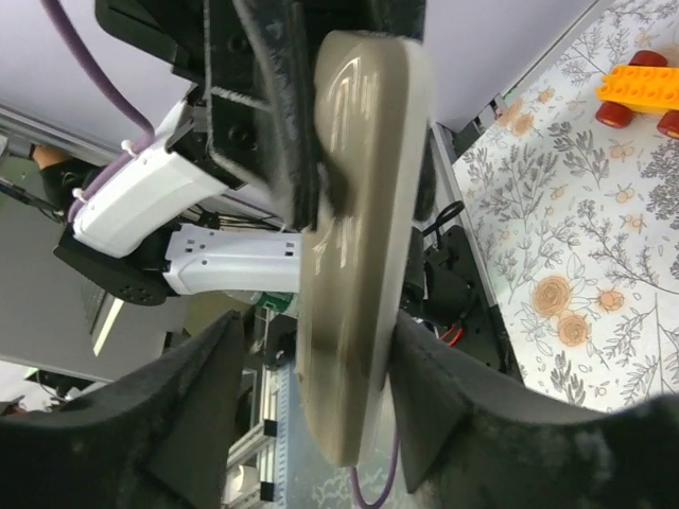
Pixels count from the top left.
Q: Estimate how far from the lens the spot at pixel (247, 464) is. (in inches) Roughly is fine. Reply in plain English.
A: Roughly 34 in.
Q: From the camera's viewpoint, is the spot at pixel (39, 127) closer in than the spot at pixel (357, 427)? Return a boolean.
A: False
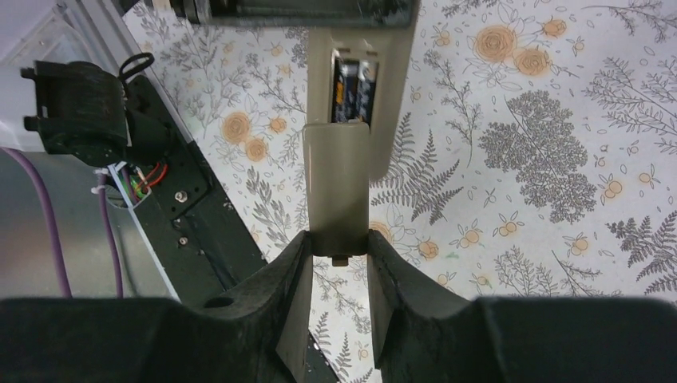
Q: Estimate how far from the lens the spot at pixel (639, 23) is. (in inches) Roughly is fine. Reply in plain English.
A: Roughly 13 in.
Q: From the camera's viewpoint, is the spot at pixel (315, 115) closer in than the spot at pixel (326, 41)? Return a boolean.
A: False
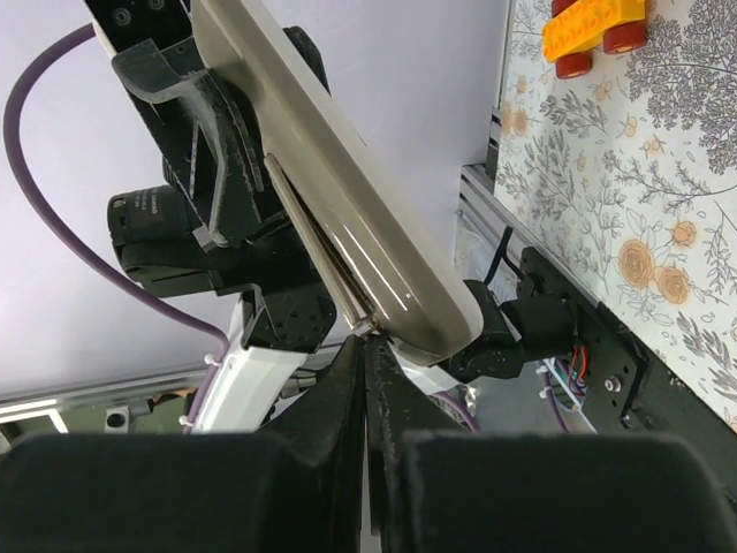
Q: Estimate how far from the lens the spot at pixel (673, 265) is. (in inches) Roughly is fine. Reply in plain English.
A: Roughly 14 in.
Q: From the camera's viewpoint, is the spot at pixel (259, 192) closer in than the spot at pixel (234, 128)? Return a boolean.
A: False
